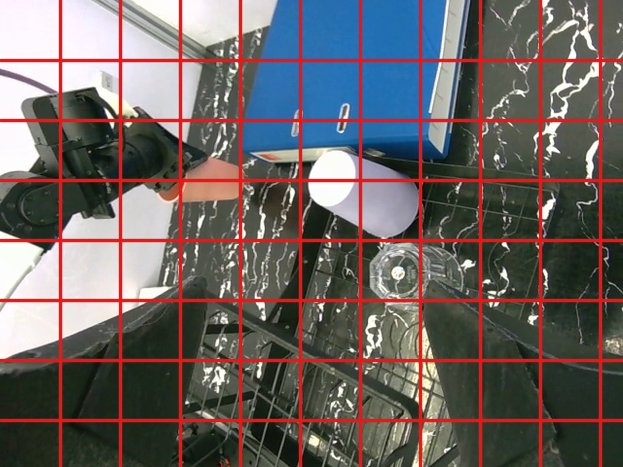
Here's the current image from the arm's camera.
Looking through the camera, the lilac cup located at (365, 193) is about 39.5 cm away.
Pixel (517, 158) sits 43.7 cm from the camera.
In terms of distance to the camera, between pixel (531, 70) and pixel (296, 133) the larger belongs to pixel (296, 133).
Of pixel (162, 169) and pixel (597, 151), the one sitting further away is pixel (162, 169).
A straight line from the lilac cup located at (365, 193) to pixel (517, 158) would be 19.2 cm long.
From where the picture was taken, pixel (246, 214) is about 69.7 cm away.
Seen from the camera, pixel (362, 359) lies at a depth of 51.2 cm.
